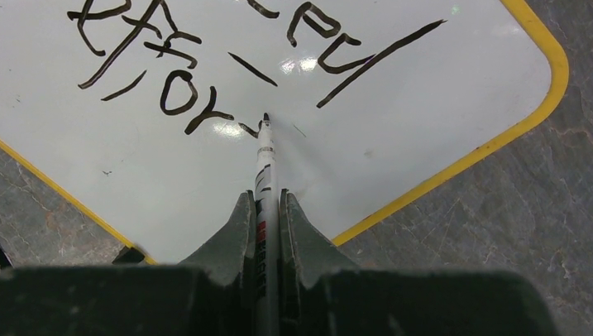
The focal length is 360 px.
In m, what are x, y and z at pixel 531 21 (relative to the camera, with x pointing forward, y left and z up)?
(0.145, -0.093, 0.058)

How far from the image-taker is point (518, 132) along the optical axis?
0.548 feet

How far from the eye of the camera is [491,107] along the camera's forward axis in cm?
16.4

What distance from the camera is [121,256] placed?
268 millimetres

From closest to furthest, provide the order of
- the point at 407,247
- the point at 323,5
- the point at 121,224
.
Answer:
the point at 323,5 < the point at 121,224 < the point at 407,247

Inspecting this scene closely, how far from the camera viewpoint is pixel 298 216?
11.0cm

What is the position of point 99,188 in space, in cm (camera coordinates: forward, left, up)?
(24.3, 13.9, -1.4)

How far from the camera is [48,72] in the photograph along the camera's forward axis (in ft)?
0.660

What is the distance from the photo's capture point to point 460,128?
0.172 metres

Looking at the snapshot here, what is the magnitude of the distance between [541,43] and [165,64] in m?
0.171

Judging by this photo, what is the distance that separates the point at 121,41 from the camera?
182 millimetres

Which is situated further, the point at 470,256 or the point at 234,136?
the point at 470,256

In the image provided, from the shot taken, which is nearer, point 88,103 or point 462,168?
point 462,168

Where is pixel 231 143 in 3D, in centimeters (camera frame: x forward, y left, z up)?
(20.2, 3.7, 1.4)

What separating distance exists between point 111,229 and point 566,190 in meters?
0.469

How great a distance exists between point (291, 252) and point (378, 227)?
11.24 inches

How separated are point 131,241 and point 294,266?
23.0cm

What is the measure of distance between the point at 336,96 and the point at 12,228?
27.2 centimetres

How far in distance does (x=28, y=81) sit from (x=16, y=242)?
14.0 centimetres

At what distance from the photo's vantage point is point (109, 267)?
0.111ft

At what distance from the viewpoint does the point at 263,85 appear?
181 mm

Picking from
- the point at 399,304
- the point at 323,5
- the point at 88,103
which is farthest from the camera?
the point at 88,103

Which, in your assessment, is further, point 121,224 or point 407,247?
point 407,247
